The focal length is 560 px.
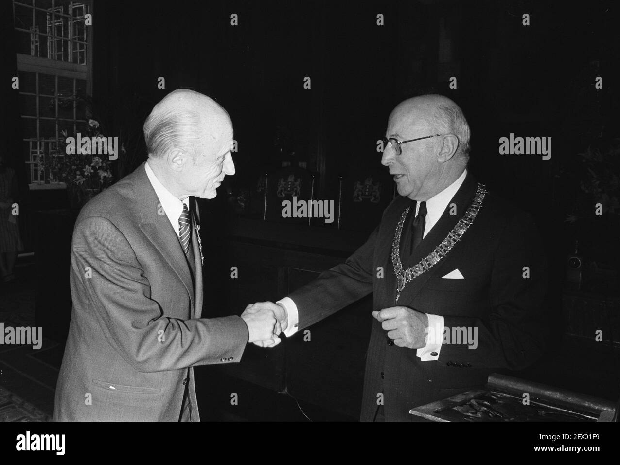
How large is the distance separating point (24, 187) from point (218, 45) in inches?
125

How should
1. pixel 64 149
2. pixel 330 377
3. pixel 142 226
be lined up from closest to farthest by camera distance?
pixel 142 226, pixel 330 377, pixel 64 149

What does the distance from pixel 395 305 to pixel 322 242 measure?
140 cm

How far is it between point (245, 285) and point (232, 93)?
11.7ft

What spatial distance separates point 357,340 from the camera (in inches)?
109

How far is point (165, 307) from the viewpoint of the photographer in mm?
1438

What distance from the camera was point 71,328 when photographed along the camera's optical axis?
1.51 meters

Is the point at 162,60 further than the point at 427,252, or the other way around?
the point at 162,60

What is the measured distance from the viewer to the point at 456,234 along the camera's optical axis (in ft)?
5.22

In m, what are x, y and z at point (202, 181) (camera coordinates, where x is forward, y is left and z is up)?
(1.51, 0.29, 0.14)

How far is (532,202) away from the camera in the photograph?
4605 millimetres

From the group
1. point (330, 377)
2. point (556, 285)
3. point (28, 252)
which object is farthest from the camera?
point (28, 252)

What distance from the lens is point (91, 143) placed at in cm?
464

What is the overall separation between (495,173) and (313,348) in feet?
8.85

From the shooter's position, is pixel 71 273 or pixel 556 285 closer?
pixel 71 273

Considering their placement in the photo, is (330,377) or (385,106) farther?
(385,106)

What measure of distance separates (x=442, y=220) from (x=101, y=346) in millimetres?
995

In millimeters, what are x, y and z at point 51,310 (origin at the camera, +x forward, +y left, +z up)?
(4293, 1990, -597)

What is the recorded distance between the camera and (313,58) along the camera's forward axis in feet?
19.1

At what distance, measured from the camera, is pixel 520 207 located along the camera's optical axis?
1626 mm

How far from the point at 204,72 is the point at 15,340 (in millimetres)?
3430

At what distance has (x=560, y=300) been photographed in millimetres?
1931

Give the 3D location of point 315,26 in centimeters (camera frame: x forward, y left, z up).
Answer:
(577, -6, 213)
